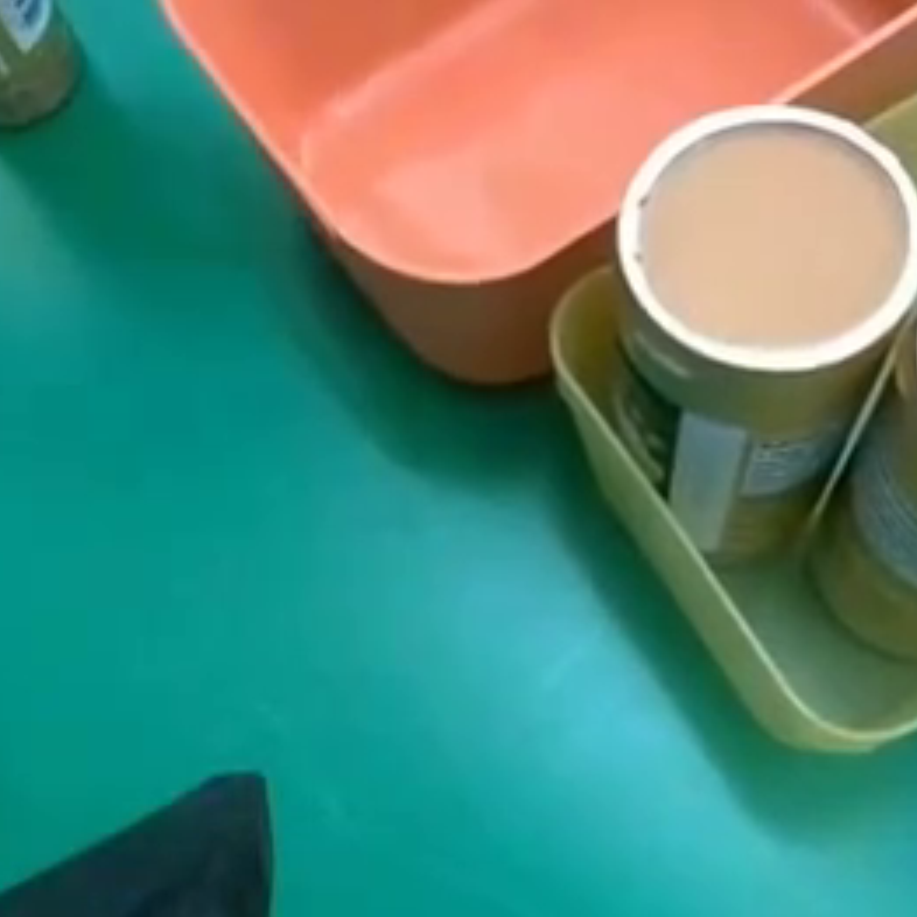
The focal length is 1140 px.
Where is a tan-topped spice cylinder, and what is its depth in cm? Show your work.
Pixel: (771, 236)
Opposite edges: (657, 483), (832, 117)
Size in pixels = √((832 − 657)² + (483 − 117)²) = 406 px
Real size ≈ 8.3 cm
Depth = focal length × real size / size in pixels = 1140 × 8.3 / 406 = 23.3 cm
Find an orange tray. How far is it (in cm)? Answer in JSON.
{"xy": [453, 113], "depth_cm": 35.7}
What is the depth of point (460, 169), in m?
0.351
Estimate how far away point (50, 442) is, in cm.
33.6
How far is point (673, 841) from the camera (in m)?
0.296
